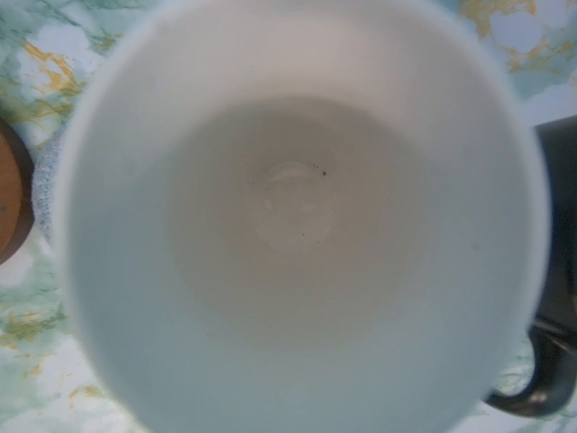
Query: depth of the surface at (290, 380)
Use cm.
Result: 6.1 cm from the camera.
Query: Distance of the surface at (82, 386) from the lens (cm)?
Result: Roughly 16.5 cm.
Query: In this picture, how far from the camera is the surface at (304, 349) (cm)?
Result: Roughly 6.9 cm.
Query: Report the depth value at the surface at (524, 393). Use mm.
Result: About 106 mm.
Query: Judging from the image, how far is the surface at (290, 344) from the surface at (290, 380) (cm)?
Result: About 1.0 cm apart.
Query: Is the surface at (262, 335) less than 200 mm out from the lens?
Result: Yes.
